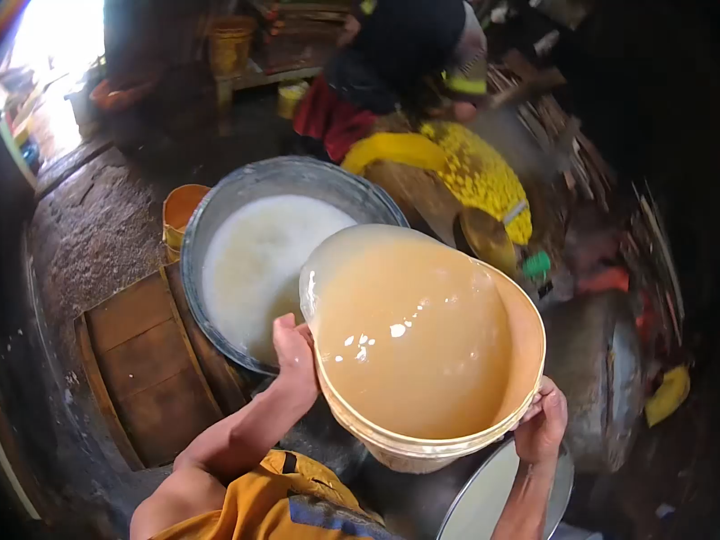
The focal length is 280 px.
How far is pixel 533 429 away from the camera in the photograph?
0.870 feet

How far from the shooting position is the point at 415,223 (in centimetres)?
100.1

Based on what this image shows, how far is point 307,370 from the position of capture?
0.325m

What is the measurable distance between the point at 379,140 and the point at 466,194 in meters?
0.571

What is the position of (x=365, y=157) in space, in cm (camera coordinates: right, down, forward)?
(1.8, -42.6, 99.0)

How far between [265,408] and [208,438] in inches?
3.80

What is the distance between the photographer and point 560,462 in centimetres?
71.1

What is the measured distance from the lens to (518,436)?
0.276m

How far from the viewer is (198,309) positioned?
20.28 inches

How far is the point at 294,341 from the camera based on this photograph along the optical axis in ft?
1.123

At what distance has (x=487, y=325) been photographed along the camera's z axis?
38.1 centimetres

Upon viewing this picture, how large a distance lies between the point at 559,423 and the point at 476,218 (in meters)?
0.855

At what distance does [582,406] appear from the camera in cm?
102.7

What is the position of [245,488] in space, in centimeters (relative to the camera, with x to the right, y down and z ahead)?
(-12.4, 23.0, 20.7)

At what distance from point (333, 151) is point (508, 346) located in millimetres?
1122

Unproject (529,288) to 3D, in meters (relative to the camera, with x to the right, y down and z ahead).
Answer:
(0.718, 0.077, 1.024)
